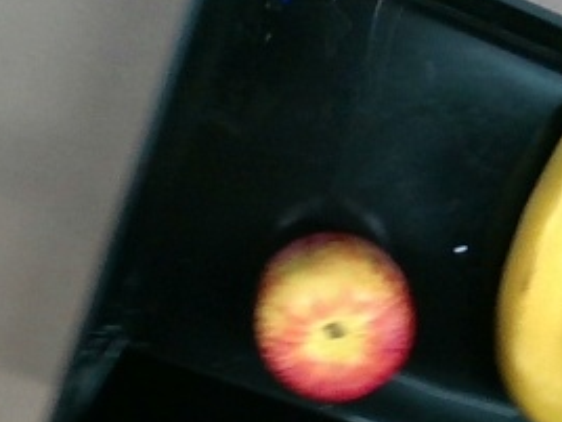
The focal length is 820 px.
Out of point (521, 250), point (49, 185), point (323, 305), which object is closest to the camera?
point (323, 305)

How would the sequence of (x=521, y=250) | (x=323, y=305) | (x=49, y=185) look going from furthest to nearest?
(x=49, y=185) > (x=521, y=250) > (x=323, y=305)

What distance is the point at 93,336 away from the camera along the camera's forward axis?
13.90 inches

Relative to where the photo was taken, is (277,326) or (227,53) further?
(227,53)

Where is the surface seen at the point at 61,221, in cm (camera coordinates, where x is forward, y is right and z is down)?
(42.1, -11.1, 0.5)

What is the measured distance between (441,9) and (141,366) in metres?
0.235

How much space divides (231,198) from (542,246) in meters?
0.155

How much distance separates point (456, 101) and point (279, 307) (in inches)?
5.34

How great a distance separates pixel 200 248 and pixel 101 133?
0.076m

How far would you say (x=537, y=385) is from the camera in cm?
39.5

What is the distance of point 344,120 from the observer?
0.403 m

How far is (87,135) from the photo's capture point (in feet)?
1.340

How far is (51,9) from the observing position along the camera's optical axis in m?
0.391

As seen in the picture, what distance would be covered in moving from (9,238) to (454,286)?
0.232m

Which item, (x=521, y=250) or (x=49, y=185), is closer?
(x=521, y=250)

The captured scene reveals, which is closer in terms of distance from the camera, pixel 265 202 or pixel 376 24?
pixel 376 24

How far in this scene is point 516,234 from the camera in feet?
1.369

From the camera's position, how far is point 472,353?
437 millimetres

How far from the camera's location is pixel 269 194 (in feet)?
1.361

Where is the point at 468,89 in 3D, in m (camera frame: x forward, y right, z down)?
(0.397, 0.093, -0.060)

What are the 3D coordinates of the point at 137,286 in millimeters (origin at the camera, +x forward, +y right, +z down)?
(425, -73, 39)

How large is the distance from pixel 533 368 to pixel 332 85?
6.71 inches

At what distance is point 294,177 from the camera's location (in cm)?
41.2
